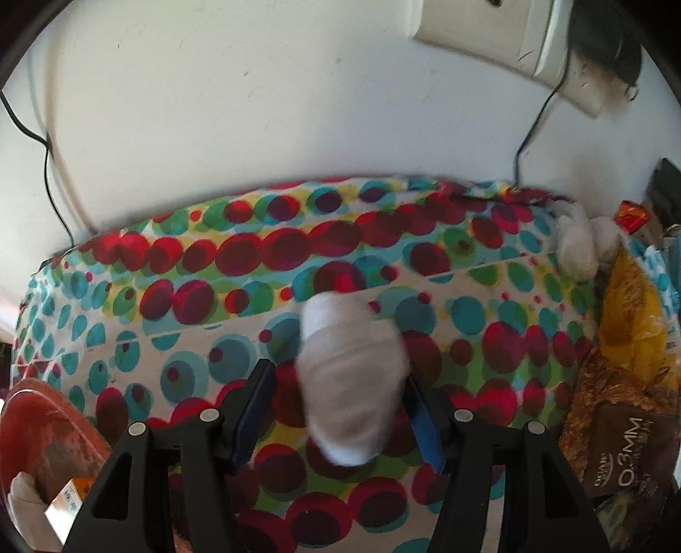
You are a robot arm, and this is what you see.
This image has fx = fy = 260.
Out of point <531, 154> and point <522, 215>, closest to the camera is point <531, 154>.
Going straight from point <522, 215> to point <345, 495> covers 241 millimetres.
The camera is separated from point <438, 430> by 67 millimetres.
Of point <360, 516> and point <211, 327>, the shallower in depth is point <360, 516>.
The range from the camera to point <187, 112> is 107 millimetres.
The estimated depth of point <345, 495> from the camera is 96 millimetres.
